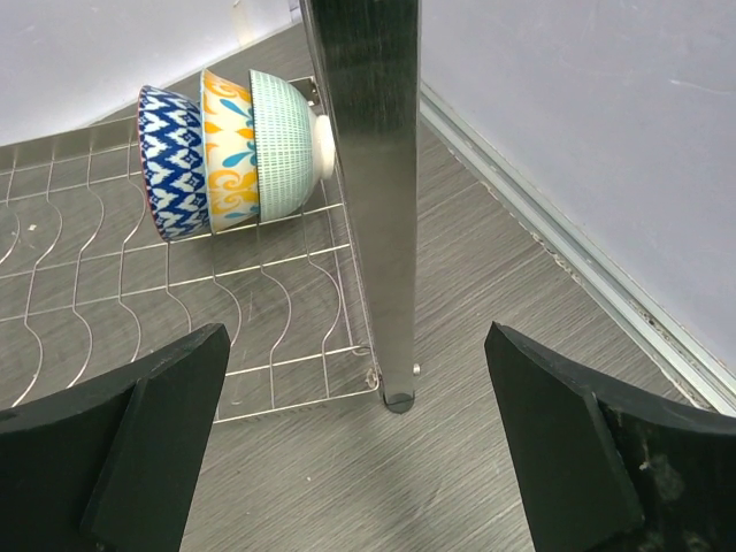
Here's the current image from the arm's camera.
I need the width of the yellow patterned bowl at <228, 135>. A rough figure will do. Roughly 3 centimetres.
